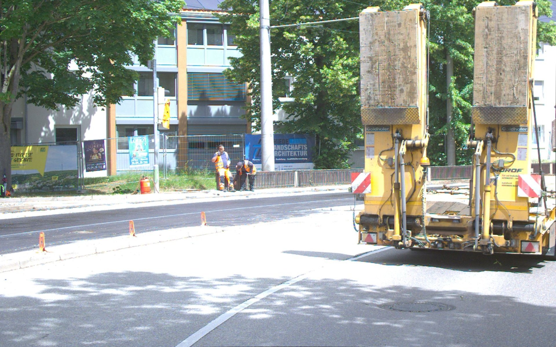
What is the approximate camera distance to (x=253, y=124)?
50790 mm

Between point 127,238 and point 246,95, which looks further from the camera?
point 246,95

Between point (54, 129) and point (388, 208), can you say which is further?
point (54, 129)

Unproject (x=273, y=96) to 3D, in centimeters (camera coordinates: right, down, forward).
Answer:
(-8, -263, 3581)

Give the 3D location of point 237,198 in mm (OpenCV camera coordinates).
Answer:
(-1216, 871, 30778)

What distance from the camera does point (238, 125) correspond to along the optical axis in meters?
50.5

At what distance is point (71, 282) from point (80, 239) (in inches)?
224

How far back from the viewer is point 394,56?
505 inches

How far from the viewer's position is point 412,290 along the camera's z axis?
1134cm

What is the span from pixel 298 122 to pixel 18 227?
24.2 meters

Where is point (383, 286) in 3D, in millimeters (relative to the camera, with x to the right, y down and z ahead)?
(1256, 1350, 11570)

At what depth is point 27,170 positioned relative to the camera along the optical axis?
3759cm

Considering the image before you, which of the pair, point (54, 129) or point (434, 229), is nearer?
point (434, 229)

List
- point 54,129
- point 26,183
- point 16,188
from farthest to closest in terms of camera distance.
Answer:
1. point 54,129
2. point 26,183
3. point 16,188

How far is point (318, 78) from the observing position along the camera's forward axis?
43.1 m

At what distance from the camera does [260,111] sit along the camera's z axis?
4447cm

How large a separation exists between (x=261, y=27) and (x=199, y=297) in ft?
96.2

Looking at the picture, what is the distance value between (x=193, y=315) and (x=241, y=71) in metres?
32.5

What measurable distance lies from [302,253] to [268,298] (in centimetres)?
469

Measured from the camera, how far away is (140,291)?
11.0 meters

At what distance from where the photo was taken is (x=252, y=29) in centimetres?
4616

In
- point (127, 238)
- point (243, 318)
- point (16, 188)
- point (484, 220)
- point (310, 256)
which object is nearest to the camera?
point (243, 318)

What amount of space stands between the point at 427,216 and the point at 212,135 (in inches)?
1477
